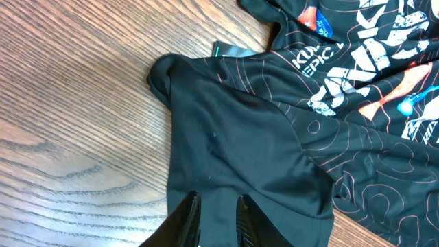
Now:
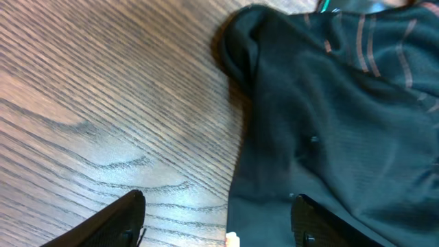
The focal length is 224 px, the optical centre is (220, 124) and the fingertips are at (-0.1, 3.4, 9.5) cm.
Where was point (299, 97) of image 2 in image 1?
[198, 108]
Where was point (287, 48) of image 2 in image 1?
[189, 79]
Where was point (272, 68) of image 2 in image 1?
[179, 91]
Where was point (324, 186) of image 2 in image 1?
[232, 171]
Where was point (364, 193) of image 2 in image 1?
[260, 173]
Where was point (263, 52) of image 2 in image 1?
[172, 82]
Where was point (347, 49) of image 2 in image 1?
[231, 78]
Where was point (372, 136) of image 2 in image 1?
[254, 132]
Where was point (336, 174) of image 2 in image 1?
[238, 160]
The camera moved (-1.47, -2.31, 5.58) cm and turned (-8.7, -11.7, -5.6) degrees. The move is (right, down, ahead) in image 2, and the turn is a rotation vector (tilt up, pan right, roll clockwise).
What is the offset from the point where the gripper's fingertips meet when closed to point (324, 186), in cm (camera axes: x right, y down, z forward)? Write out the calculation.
Same point in image 1: (232, 171)
Lens distortion: small
With the camera's turn undone = (232, 171) rotated by (8.7, 11.7, 5.6) degrees = (275, 140)
Shift in x = 275 - 324 = -49 px
Pixels from centre = 275 - 220 = 55 px
Depth = (focal length * move right - pixels from centre * move ahead) / shift = (224 * (-1.47) - 55 * 5.58) / (-49) = (-329.28 - 306.9) / (-49) = -636.18 / (-49) = 13.0 cm
Right of the camera = (x - centre x) * depth / focal length = (324 - 220) * 13.0 / 224 = 6.0 cm
Down from the camera = (y - centre y) * depth / focal length = (186 - 124) * 13.0 / 224 = 3.6 cm
From the fingertips = (right, down, depth) - fingertips = (6.0, 3.6, 13.0) - (-0.1, 3.4, 9.5) = (6.1, 0.2, 3.5) cm
Between the fingers? no
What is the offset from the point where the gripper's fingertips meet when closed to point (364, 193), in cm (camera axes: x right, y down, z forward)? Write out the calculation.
Same point in image 1: (260, 173)
Lens distortion: small
With the camera's turn undone = (260, 173) rotated by (8.7, 11.7, 5.6) degrees = (305, 146)
Shift in x = 305 - 364 = -59 px
Pixels from centre = 305 - 220 = 85 px
Depth = (focal length * move right - pixels from centre * move ahead) / shift = (224 * (-1.47) - 85 * 5.58) / (-59) = (-329.28 - 474.3) / (-59) = -803.58 / (-59) = 13.6 cm
Right of the camera: about 8.9 cm
Down from the camera: about 4.2 cm
From the fingertips = (right, down, depth) - fingertips = (8.9, 4.2, 13.6) - (-0.1, 3.4, 9.5) = (9.0, 0.8, 4.1) cm
Between the fingers? no
